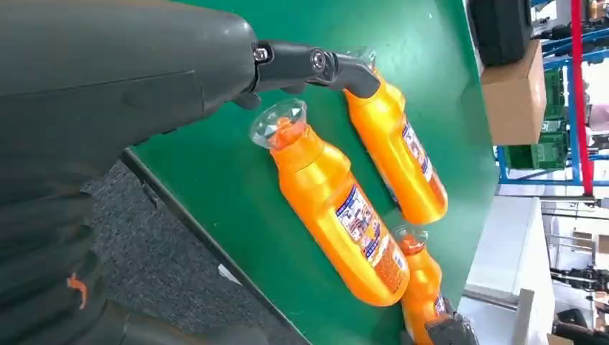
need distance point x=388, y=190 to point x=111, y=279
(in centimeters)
Roughly 83.4 cm.

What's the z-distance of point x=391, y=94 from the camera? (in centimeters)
Point x=391, y=94 sits about 38.1 cm away.

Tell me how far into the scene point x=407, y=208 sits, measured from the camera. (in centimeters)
45.9 cm from the camera.

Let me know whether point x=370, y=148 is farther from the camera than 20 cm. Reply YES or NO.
YES

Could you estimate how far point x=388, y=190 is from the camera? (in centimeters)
I'd say 48.0 cm.

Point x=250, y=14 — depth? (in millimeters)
About 307 mm from the camera.

